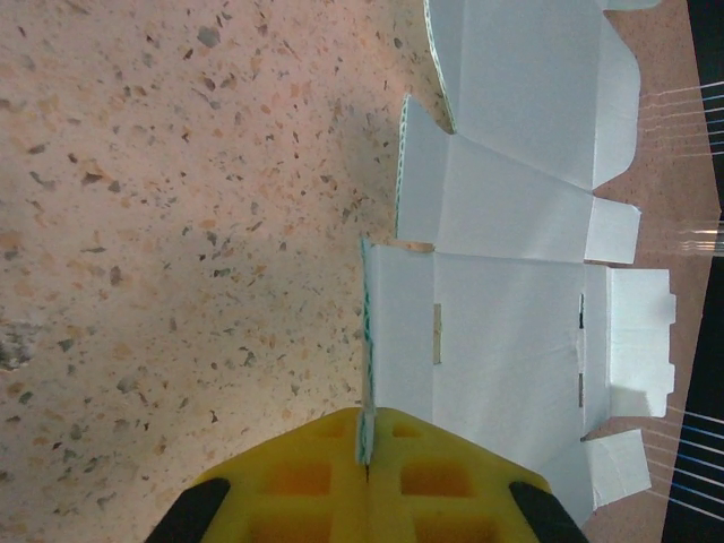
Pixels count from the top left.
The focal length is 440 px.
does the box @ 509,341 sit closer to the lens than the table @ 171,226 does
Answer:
no
